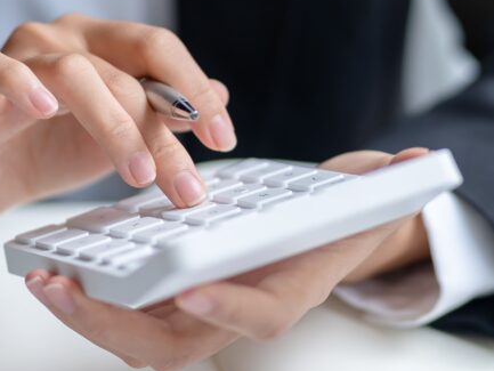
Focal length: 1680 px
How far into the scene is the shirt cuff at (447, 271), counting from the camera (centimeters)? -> 65.5 centimeters
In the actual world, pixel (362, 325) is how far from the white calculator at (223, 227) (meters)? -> 0.164 meters
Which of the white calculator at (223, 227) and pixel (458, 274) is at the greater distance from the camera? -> pixel (458, 274)
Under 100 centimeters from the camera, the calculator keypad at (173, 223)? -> yep
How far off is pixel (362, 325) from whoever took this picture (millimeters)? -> 653 millimeters
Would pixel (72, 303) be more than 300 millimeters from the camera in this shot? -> yep
